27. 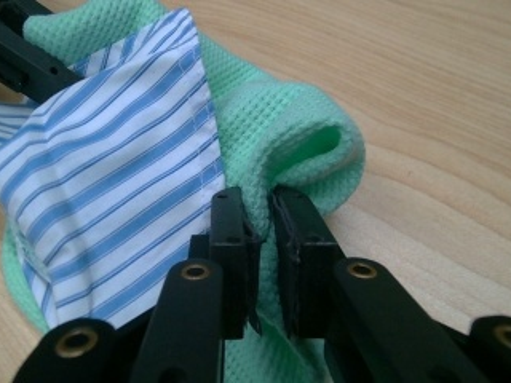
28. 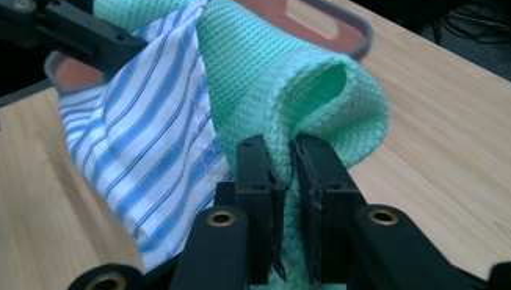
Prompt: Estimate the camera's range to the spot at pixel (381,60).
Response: 43.2 centimeters.

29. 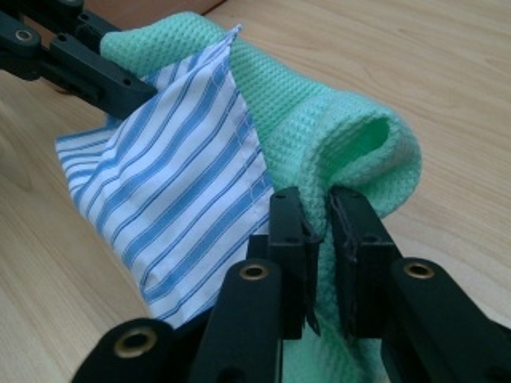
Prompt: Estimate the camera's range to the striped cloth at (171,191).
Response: 10.4 centimeters.

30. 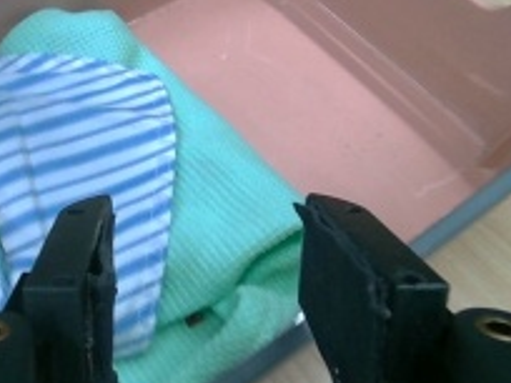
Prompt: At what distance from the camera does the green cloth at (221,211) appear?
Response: 19.5 centimeters.

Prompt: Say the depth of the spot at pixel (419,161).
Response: 25.3 centimeters.

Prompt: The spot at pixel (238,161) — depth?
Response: 20.7 centimeters.

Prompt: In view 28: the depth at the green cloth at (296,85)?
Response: 9.2 centimeters.

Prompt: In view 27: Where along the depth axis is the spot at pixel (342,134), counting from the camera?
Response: 9.3 centimeters.

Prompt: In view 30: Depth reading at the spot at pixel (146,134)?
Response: 20.7 centimeters.

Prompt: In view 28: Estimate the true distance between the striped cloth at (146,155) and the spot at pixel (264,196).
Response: 5.6 centimeters.

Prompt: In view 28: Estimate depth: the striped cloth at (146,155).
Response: 11.0 centimeters.

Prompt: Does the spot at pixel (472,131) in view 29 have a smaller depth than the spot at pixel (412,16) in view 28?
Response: Yes.

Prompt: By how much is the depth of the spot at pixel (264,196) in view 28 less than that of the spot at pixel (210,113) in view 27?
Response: 3.2 centimeters.

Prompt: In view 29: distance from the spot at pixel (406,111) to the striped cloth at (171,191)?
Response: 19.3 centimeters.

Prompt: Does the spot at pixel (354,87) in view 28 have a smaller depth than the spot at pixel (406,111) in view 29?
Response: Yes.

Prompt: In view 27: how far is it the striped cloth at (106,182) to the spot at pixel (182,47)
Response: 5.0 centimeters.

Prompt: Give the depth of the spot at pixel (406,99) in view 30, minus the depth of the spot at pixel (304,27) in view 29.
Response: -4.3 centimeters.

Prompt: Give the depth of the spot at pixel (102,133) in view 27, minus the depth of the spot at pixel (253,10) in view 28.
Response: -32.7 centimeters.

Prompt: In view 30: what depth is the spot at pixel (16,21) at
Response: 23.4 centimeters.

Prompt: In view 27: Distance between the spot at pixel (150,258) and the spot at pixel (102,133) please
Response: 4.2 centimeters.

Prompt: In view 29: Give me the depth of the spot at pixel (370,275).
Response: 6.8 centimeters.

